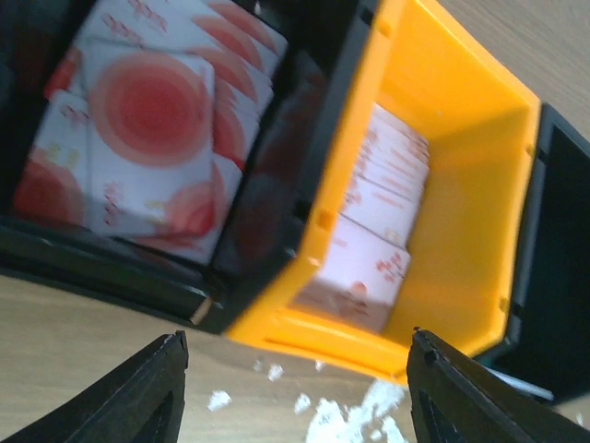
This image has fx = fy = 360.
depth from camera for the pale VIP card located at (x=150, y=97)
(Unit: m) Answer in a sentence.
I'd say 0.168 m.
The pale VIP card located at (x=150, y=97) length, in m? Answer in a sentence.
It measures roughly 0.086 m.
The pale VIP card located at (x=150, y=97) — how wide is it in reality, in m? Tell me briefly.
roughly 0.054 m
